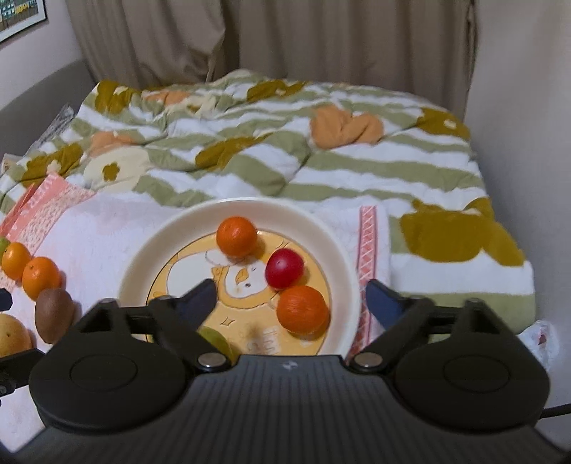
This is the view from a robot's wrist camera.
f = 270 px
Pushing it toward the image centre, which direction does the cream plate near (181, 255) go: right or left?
Right
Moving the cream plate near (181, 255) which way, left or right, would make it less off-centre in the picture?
Right
